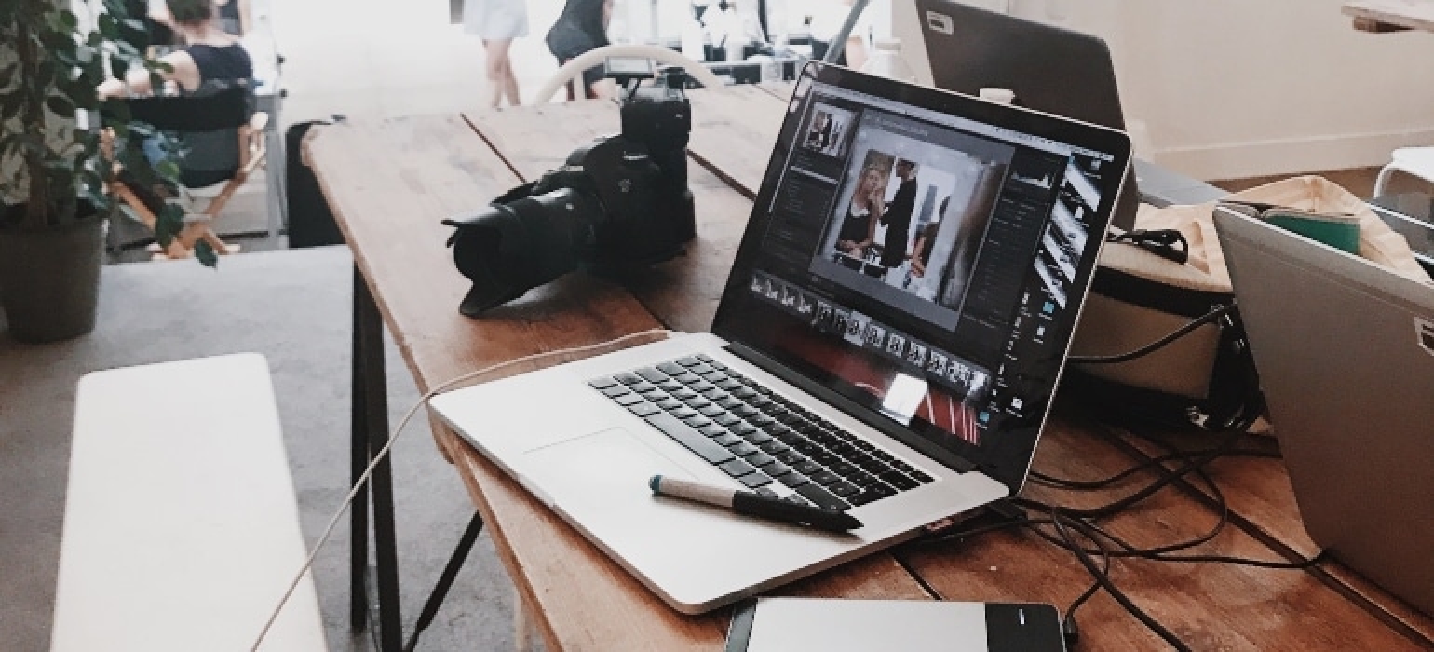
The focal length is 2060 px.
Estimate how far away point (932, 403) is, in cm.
144.6
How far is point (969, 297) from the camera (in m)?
1.439
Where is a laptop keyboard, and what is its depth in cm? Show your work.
Location: (760, 433)
Edge pixels: (593, 380), (920, 485)
Apparent size = √((920 - 593)² + (485 - 380)²) = 343 px
Actual size ≈ 24.3 cm
Distance = focal length · actual size / apparent size = 2060 · 24.3 / 343 = 145.9 cm
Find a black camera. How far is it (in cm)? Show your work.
Location: (589, 205)
Edge pixels: (460, 306), (691, 127)
Apparent size = √((691 - 460)² + (306 - 127)²) = 292 px
Actual size ≈ 25.5 cm
Distance = focal length · actual size / apparent size = 2060 · 25.5 / 292 = 179.9 cm
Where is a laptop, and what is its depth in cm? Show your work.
Location: (831, 349)
Edge pixels: (580, 528), (1122, 136)
Apparent size = √((1122 - 580)² + (528 - 136)²) = 669 px
Actual size ≈ 47.0 cm
Distance = focal length · actual size / apparent size = 2060 · 47.0 / 669 = 144.7 cm
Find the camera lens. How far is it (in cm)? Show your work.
Location: (520, 246)
Edge pixels: (464, 274), (593, 207)
Apparent size = √((593 - 464)² + (274 - 207)²) = 145 px
Actual size ≈ 12.2 cm
Distance = focal length · actual size / apparent size = 2060 · 12.2 / 145 = 173.3 cm
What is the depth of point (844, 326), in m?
1.536
